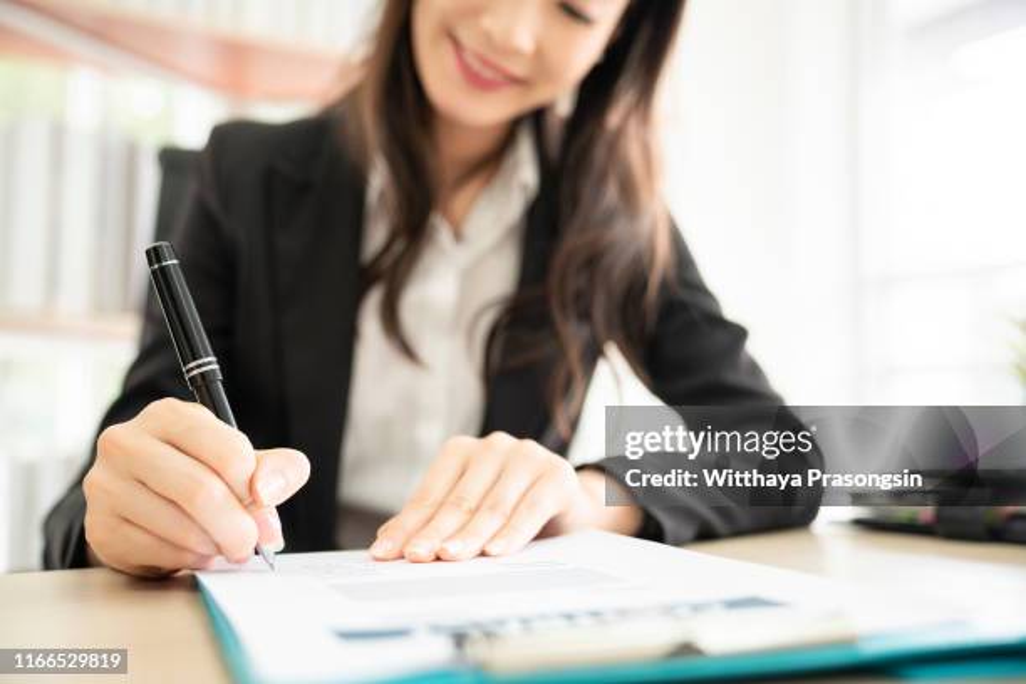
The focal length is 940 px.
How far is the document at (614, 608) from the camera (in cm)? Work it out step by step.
Endpoints: (220, 646), (927, 608)
Real size ≈ 27.6 cm
Apparent size = √((927 - 220)² + (646 - 608)²) = 708 px
Depth = focal length · real size / apparent size = 940 · 27.6 / 708 = 36.6 cm
